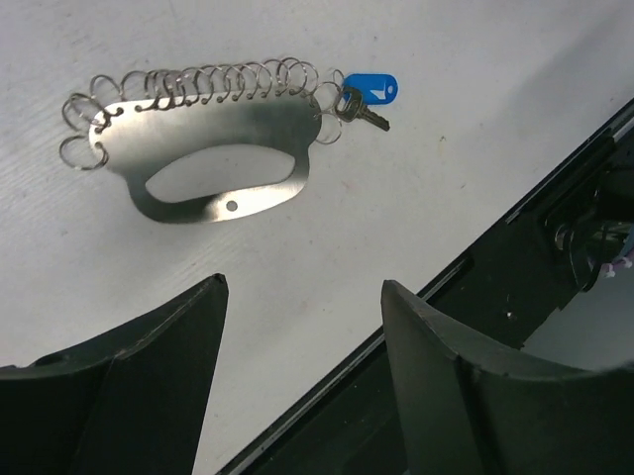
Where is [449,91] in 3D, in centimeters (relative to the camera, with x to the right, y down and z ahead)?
(11.6, -13.0, 33.3)

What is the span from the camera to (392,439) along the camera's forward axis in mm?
374

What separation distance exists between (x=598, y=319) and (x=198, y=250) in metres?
0.511

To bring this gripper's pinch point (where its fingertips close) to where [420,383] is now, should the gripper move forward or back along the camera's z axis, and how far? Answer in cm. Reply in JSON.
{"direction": "back", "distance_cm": 5.6}

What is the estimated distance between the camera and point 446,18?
12.53 inches

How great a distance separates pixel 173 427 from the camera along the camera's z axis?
0.322 ft

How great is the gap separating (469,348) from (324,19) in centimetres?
26.8

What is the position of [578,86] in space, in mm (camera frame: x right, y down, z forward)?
(273, -161, 400)

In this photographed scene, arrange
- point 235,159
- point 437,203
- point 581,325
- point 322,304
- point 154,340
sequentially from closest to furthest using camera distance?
1. point 154,340
2. point 235,159
3. point 322,304
4. point 437,203
5. point 581,325

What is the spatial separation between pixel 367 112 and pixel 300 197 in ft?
0.279

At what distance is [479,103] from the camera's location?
1.147 feet

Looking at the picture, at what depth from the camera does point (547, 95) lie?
38.4 cm

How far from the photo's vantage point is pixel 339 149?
11.85 inches

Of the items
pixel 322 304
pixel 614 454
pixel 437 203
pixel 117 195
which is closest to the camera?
pixel 614 454

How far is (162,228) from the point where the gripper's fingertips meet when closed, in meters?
0.148

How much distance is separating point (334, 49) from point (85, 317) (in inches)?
9.92

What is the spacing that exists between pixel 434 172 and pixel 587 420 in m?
0.321

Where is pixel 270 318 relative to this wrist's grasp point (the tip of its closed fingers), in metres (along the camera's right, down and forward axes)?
(-0.029, 0.042, 0.155)

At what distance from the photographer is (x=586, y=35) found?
390 mm

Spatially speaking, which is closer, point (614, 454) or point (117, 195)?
point (614, 454)

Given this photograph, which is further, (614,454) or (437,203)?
(437,203)

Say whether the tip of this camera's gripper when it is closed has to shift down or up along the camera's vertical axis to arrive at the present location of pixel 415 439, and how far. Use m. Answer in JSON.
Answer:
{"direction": "down", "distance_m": 0.033}

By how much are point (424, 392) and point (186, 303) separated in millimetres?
69

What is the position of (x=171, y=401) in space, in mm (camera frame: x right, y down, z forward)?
(-36, 40, 97)

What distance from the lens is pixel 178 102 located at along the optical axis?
0.248m

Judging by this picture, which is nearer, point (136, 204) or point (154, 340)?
point (154, 340)

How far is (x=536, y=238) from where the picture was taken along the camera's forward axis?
415mm
